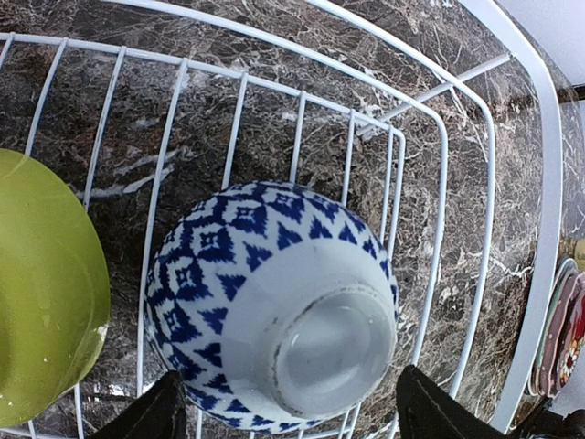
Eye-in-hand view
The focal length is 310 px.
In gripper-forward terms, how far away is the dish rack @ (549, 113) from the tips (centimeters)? 5.4 cm
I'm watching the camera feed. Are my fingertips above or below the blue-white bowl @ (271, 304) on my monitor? Below
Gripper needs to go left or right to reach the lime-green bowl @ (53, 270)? Left
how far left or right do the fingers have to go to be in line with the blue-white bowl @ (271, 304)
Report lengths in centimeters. Left: 0.6 cm
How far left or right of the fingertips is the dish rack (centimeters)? Right: 12.1 cm
